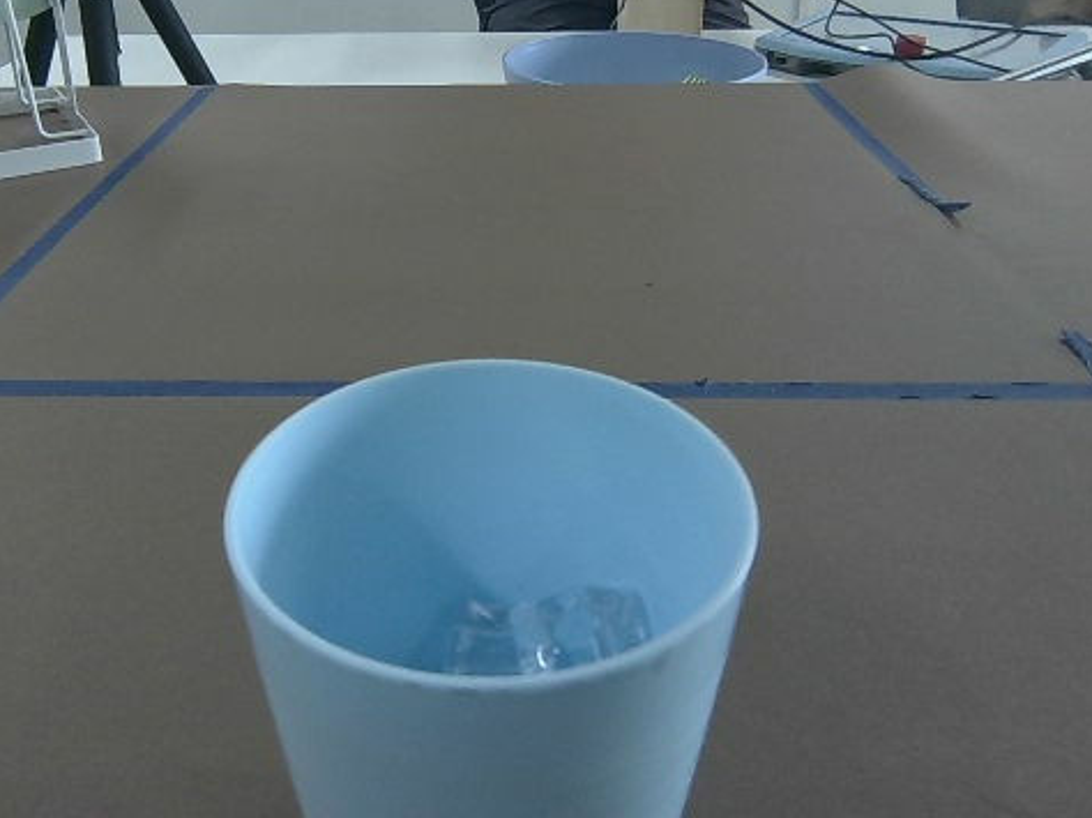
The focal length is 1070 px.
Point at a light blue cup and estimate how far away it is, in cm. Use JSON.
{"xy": [422, 489], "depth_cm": 19.1}
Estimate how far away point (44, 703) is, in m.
0.233
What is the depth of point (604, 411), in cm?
18.6
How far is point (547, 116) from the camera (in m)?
0.644
